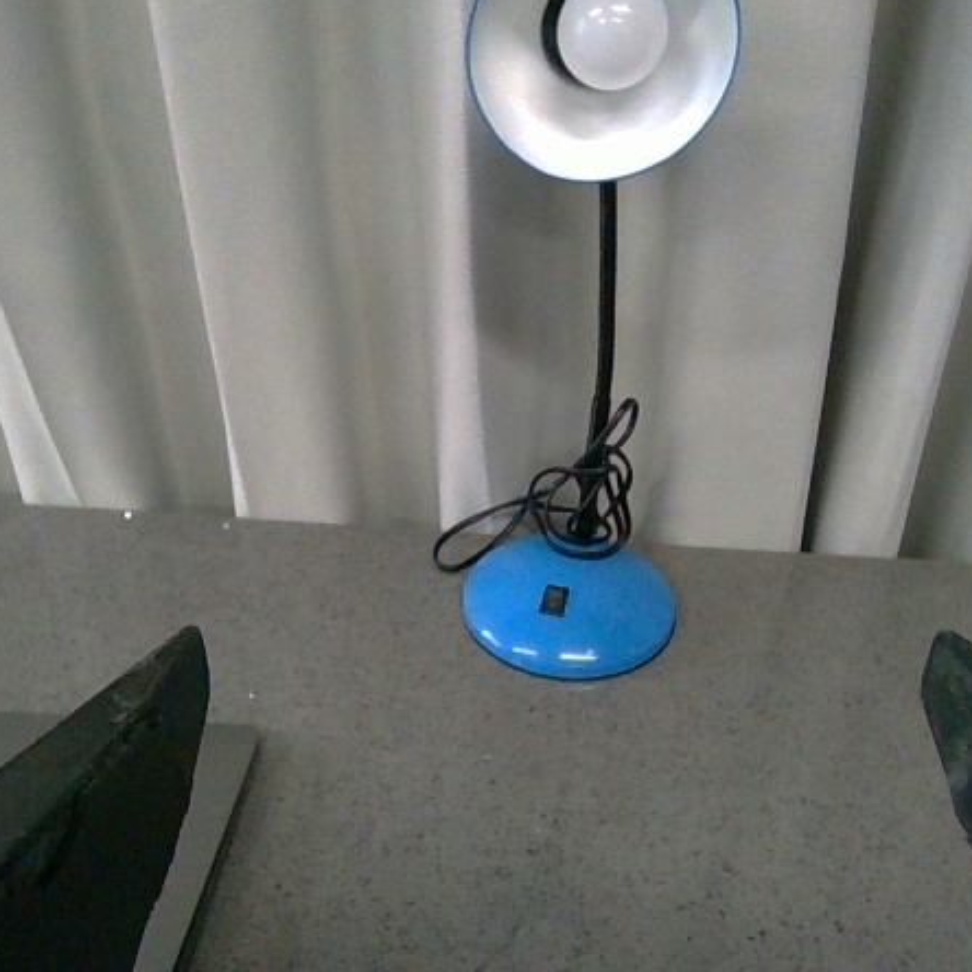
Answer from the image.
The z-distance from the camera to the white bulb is thirty-seven centimetres.
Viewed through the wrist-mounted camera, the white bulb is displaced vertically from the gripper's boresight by four centimetres up.
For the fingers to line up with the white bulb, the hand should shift five centimetres right.
